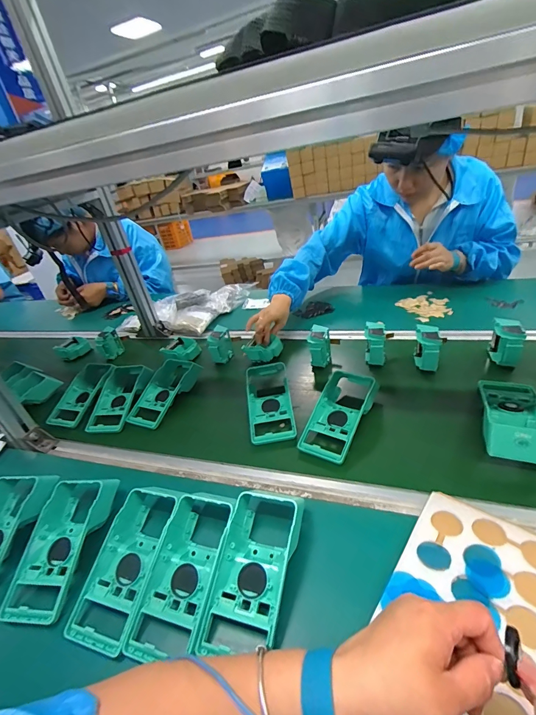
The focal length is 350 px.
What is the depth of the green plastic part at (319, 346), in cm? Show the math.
Opposite edges: (317, 325), (321, 368)
True size ≈ 9.6 cm
Size in the image = √((321 − 317)² + (368 − 325)²) = 43 px
Depth = focal length × true size / size in the image = 350 × 9.6 / 43 = 78.1 cm
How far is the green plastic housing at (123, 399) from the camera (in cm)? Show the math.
Opposite edges: (135, 365), (98, 433)
True size ≈ 17.7 cm
Size in the image = √((135 − 98)² + (433 − 365)²) = 77 px
Depth = focal length × true size / size in the image = 350 × 17.7 / 77 = 80.5 cm
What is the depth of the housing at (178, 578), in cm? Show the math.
Opposite edges: (201, 494), (154, 660)
True size ≈ 21.3 cm
Size in the image = √((201 − 154)² + (660 − 494)²) = 173 px
Depth = focal length × true size / size in the image = 350 × 21.3 / 173 = 43.1 cm
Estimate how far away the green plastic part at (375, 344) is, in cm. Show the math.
Opposite edges: (375, 322), (375, 366)
True size ≈ 9.5 cm
Size in the image = 366 − 322 = 44 px
Depth = focal length × true size / size in the image = 350 × 9.5 / 44 = 75.6 cm
